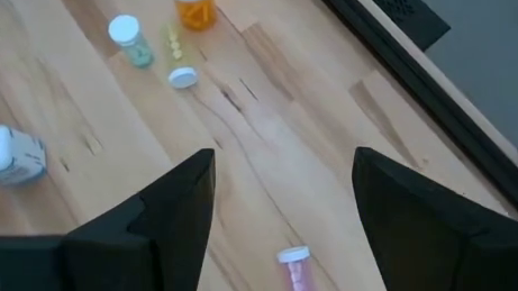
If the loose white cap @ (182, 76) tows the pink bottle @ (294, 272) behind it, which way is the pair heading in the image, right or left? left
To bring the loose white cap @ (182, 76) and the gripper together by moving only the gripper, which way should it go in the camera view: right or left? left
